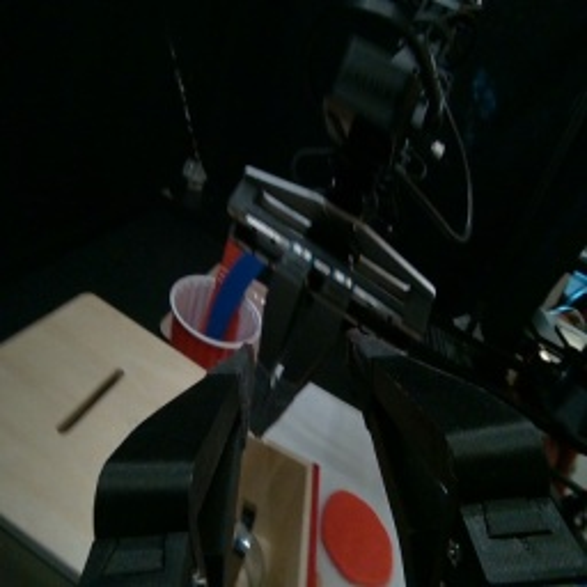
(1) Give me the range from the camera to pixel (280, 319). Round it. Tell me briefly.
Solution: Pixel (280, 319) sits about 21 cm away.
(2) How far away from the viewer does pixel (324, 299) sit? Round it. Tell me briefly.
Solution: I'd estimate 21 cm.
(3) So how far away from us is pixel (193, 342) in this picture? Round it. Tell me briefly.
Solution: Roughly 37 cm from the viewpoint.
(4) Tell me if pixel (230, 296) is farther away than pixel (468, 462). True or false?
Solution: True.
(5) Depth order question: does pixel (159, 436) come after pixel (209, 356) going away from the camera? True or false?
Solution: False.
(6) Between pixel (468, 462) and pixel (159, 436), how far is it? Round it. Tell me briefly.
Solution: Around 6 cm, point to point.
